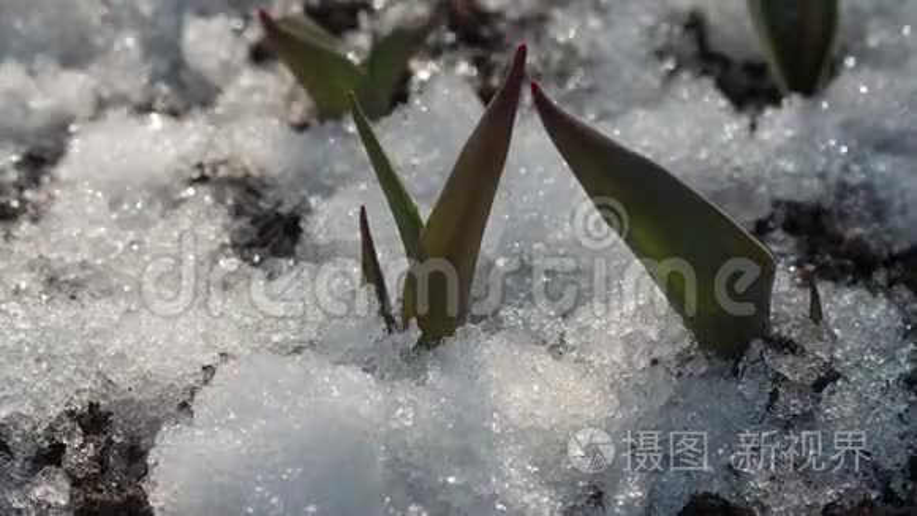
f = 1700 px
(1) So how far away from us is the green sprout near (446, 217) in this picture? Answer in centimetres.
Solution: 41.8 cm
(2) Looking at this picture, how long is the green sprout near (446, 217)? Answer in centimetres.
Solution: 7.5 cm
